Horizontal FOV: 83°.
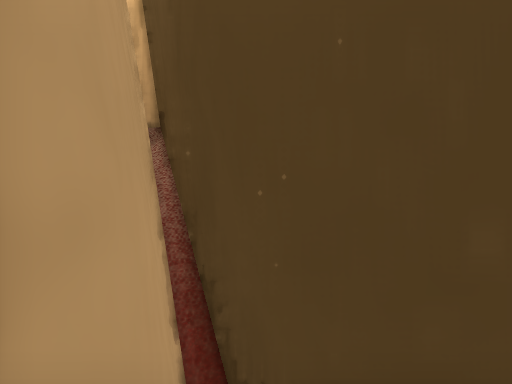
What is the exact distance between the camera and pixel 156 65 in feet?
5.115

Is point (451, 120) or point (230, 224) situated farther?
point (230, 224)

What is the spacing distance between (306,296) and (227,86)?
9.01 inches

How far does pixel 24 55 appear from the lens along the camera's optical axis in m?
0.036

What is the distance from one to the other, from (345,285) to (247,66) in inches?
7.50

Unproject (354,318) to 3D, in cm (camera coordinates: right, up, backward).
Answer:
(5.2, -6.7, -15.4)

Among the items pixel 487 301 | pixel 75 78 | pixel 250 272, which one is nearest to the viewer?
pixel 75 78

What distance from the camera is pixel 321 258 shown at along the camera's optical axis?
7.01 inches

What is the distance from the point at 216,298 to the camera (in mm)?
689

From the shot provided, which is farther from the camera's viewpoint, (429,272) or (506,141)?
(429,272)

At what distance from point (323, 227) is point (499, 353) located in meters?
0.094

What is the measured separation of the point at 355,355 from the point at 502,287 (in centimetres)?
10.0

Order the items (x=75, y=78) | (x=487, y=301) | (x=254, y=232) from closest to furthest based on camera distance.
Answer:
(x=75, y=78)
(x=487, y=301)
(x=254, y=232)

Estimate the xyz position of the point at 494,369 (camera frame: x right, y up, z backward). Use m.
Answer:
(0.072, -0.054, -0.088)

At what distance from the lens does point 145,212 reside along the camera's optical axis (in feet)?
0.753

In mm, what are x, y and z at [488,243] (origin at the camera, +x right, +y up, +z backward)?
(67, -15, -84)

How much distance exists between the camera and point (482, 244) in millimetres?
85

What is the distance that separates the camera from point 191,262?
43.30 inches

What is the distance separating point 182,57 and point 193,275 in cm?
73.3

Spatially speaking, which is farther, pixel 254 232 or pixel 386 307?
pixel 254 232

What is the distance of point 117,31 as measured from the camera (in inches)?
10.00

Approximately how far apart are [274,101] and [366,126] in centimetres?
9.8

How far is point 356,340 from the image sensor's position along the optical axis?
0.156 meters
